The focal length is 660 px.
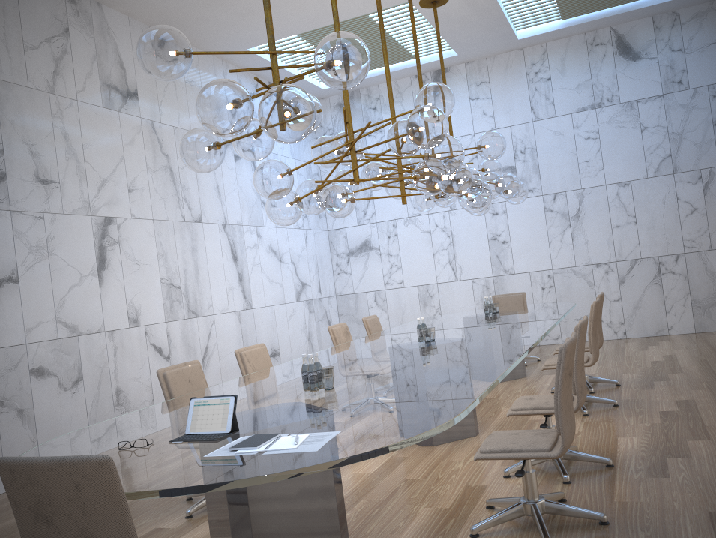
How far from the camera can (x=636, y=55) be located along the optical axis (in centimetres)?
1054

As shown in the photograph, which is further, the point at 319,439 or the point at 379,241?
the point at 379,241

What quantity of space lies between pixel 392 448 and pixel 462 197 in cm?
342

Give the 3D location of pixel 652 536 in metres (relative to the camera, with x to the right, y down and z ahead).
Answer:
(1.45, 1.31, 3.26)

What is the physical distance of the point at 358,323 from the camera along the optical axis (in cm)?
1247

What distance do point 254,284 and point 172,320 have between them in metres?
2.02

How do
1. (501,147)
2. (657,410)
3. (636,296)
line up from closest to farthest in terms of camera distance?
1. (657,410)
2. (501,147)
3. (636,296)

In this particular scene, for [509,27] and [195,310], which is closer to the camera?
[195,310]

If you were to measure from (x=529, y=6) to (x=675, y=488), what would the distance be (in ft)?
25.4

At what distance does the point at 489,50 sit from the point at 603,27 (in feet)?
5.97

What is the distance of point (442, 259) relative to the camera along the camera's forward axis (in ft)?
38.8

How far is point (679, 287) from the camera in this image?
10392 mm

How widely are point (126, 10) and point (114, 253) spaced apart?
2.97 metres

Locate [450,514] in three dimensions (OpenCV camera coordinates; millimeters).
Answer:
(542, 1441, 3902)

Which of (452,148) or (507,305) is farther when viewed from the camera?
(507,305)

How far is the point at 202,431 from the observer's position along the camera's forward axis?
292cm

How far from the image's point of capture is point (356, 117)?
1238 cm

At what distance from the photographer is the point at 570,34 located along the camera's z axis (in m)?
10.8

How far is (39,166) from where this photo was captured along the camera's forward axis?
6567 mm

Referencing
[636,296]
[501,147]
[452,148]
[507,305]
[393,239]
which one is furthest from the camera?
[393,239]

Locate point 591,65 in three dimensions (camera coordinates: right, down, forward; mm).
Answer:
(3779, -3293, 10799)

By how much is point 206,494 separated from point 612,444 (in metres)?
3.10

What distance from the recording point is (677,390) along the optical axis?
6.44 m
